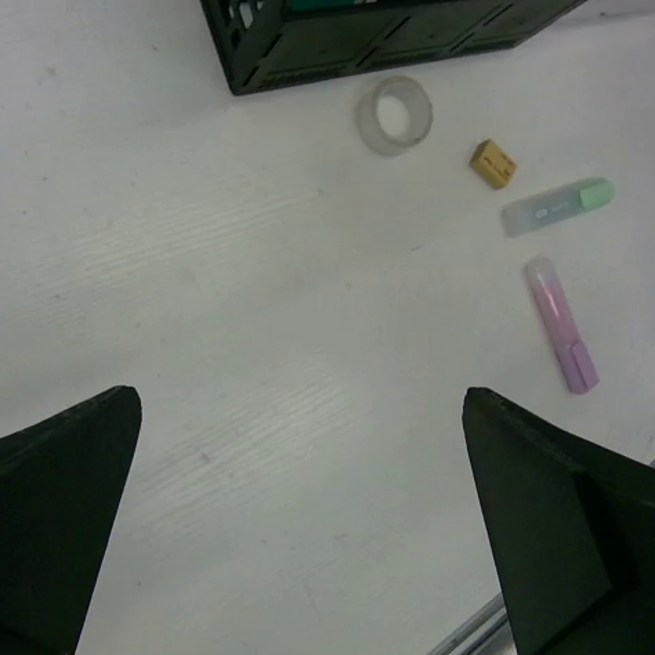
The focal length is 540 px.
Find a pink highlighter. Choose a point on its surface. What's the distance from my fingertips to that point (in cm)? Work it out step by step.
Where the fingertips would meet: at (300, 398), depth ≈ 14.9 cm
Pink highlighter: at (576, 366), depth ≈ 43.8 cm
Ahead = object depth − fingertip depth = 43.8 − 14.9 = 28.9 cm
Right of the fingertips ≈ 21.4 cm
Down from the fingertips ≈ 0.6 cm
Distance = √(ahead² + right² + down²) = √(28.9² + 21.4² + 0.6²) = 36.0 cm
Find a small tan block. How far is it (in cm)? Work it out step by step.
Position in the image: (491, 162)
Opposite edges: (477, 148), (509, 180)
Apparent size = √((509 − 477)² + (180 − 148)²) = 45 px
Actual size ≈ 3.5 cm
Depth = focal length × actual size ÷ apparent size = 540 × 3.5 ÷ 45 = 42.0 cm
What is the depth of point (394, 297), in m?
0.378
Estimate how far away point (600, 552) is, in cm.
7.7
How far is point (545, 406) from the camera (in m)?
0.441
